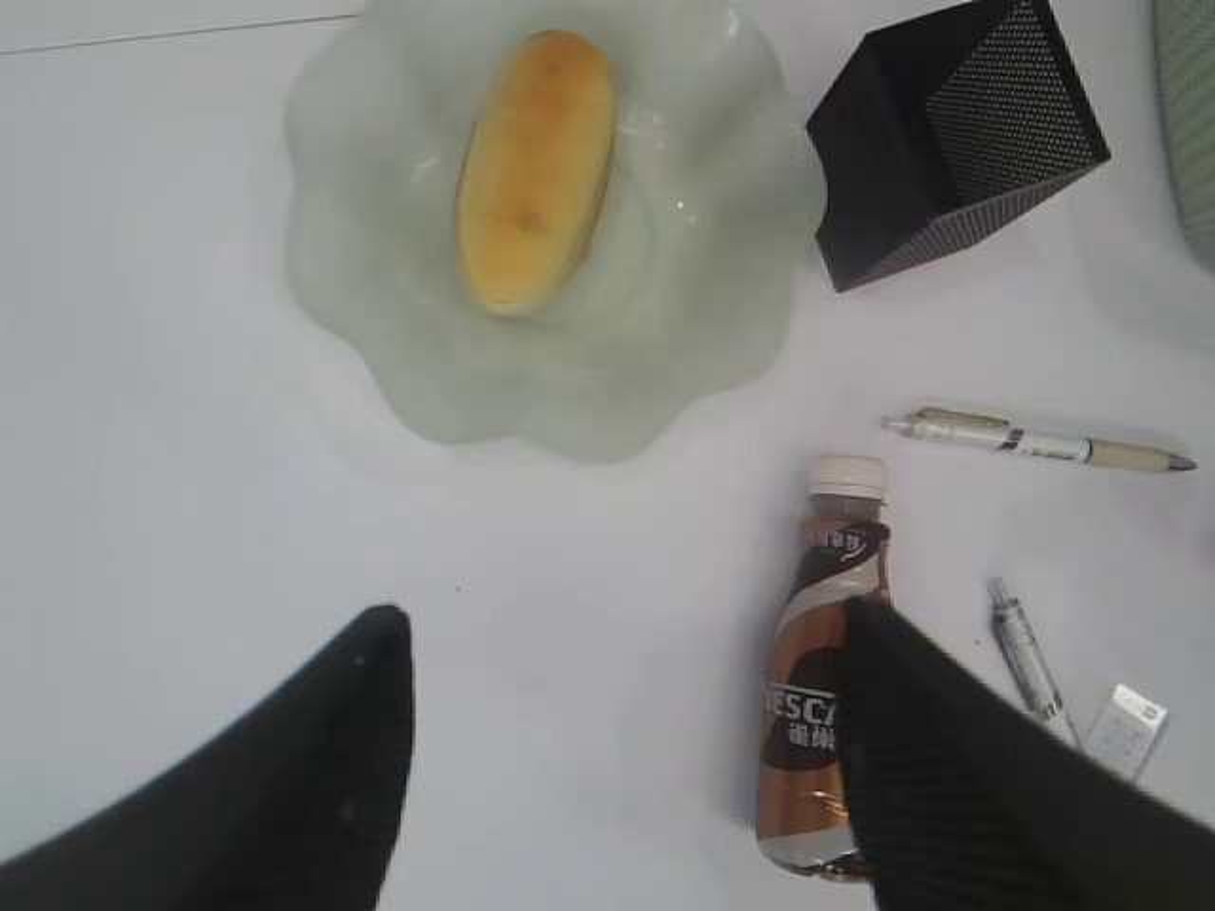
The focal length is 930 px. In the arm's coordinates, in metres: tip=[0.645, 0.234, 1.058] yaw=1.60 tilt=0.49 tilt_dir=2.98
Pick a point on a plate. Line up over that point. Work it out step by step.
Plate: at (672, 314)
Spot straight below the gripper: (546, 571)
Gap right in the picture ≈ 0.054 m
Gap up in the picture ≈ 0.115 m
Picture right, in the arm's axes = (cos(yaw), sin(yaw)) = (cos(1.60), sin(1.60)) = (-0.029, 1.000)
Picture up, in the arm's axes = (-sin(yaw), cos(yaw)) = (-1.000, -0.029)
Move = gap right × picture right + gap up × picture up = 0.054 × (-0.029, 1.000) + 0.115 × (-1.000, -0.029) = (-0.117, 0.051) m
New position = tip + move = (0.645, 0.234) + (-0.117, 0.051) = (0.528, 0.285) m
Distance to move = √((-0.117)² + 0.051²) = 0.128 m
Lined up before the move (within 0.02 m)? 0.128 ≥ 0.02, so no
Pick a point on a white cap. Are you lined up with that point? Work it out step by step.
White cap: at (841, 475)
Spot straight below the gripper: (546, 571)
Gap right in the picture ≈ 0.120 m
Gap up in the picture ≈ 0.042 m
Picture right, in the arm's axes = (cos(yaw), sin(yaw)) = (cos(1.60), sin(1.60)) = (-0.029, 1.000)
Picture up, in the arm's axes = (-sin(yaw), cos(yaw)) = (-1.000, -0.029)
Move = gap right × picture right + gap up × picture up = 0.120 × (-0.029, 1.000) + 0.042 × (-1.000, -0.029) = (-0.045, 0.119) m
New position = tip + move = (0.645, 0.234) + (-0.045, 0.119) = (0.600, 0.353) m
Distance to move = √((-0.045)² + 0.119²) = 0.127 m
Lined up (within 0.02 m)? 0.127 ≥ 0.02, so no
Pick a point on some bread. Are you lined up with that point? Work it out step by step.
Bread: at (534, 185)
Spot straight below the gripper: (546, 571)
Gap right in the picture ≈ -0.010 m
Gap up in the picture ≈ 0.150 m
Picture right, in the arm's axes = (cos(yaw), sin(yaw)) = (cos(1.60), sin(1.60)) = (-0.029, 1.000)
Picture up, in the arm's axes = (-sin(yaw), cos(yaw)) = (-1.000, -0.029)
Move = gap right × picture right + gap up × picture up = -0.010 × (-0.029, 1.000) + 0.150 × (-1.000, -0.029) = (-0.150, -0.014) m
New position = tip + move = (0.645, 0.234) + (-0.150, -0.014) = (0.495, 0.220) m
Distance to move = √((-0.150)² + (-0.014)²) = 0.151 m
Lined up (within 0.02 m)? 0.151 ≥ 0.02, so no
